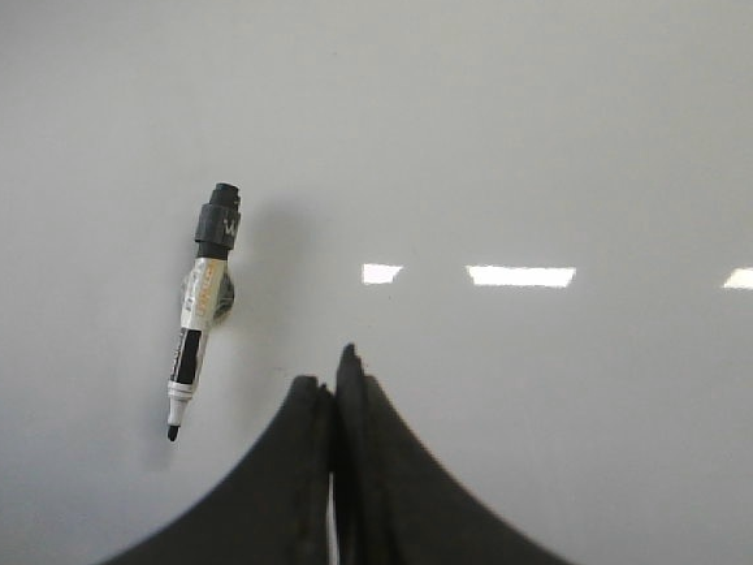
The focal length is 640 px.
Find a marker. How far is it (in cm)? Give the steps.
Location: (220, 219)
Endpoints: (167, 435), (227, 185)
Apparent size = √((227 − 167)² + (435 − 185)²) = 257 px
True size ≈ 13.8 cm
Distance = focal length × true size ÷ apparent size = 640 × 13.8 ÷ 257 = 34.4 cm
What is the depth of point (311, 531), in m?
0.073
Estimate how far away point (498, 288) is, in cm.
36.7
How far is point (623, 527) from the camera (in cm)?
35.3
